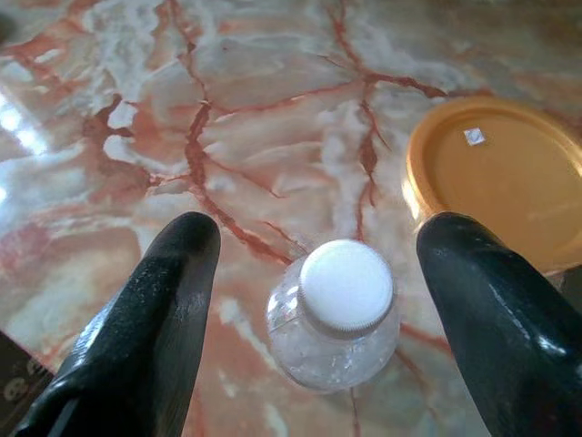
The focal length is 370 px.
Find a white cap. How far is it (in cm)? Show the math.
Position in the image: (346, 286)
Edge pixels: (313, 251), (379, 318)
Apparent size = √((379 - 313)² + (318 - 251)²) = 94 px
True size ≈ 2.7 cm
Depth = focal length × true size / apparent size = 370 × 2.7 / 94 = 10.6 cm
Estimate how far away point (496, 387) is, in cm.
6.9
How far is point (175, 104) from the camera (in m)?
0.322
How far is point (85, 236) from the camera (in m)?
0.261
